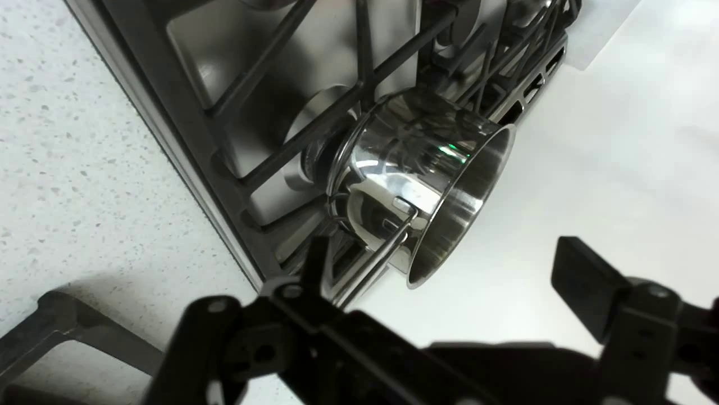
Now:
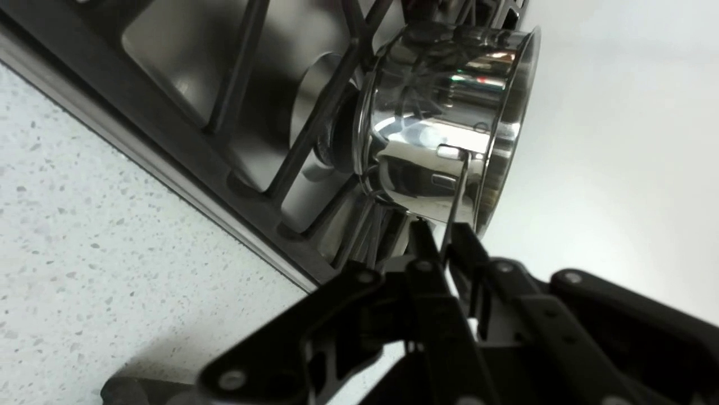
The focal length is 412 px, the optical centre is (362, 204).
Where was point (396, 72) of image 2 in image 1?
[390, 124]
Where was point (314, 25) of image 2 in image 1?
[339, 58]
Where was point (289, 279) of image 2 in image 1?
[239, 266]
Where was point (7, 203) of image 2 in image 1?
[30, 114]
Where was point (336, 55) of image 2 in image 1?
[346, 89]
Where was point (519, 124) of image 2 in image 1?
[482, 201]
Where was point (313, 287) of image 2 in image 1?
[259, 282]
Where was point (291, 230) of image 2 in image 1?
[253, 220]
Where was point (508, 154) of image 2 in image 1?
[465, 224]
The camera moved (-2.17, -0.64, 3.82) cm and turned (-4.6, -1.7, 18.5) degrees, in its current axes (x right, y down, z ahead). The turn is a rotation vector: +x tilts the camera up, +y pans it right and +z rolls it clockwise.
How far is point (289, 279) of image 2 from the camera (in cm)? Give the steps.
Match in image 1: (239, 266)
Lens distortion: small
With the camera's turn undone = (239, 266) rotated by (4.6, 1.7, -18.5) degrees = (274, 266)
Disparity in x = 274 - 289 = -15 px
Pixels from centre = 274 - 362 = -88 px
Depth = (focal length * move right - pixels from centre * move ahead) / disparity = (412 * (-2.17) - (-88) * 3.82) / (-15) = (-894.04 - (-336.16)) / (-15) = -557.88 / (-15) = 37.2 cm
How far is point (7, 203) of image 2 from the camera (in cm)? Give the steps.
Match in image 1: (30, 114)
Lens distortion: small
With the camera's turn undone = (30, 114) rotated by (4.6, 1.7, -18.5) degrees = (30, 190)
Disparity in x = 30 - 7 = 23 px
Pixels from centre = 30 - 362 = -332 px
Depth = (focal length * move right - pixels from centre * move ahead) / disparity = (412 * (-2.17) - (-332) * 3.82) / 23 = (-894.04 - (-1268.24)) / 23 = 374.2 / 23 = 16.3 cm
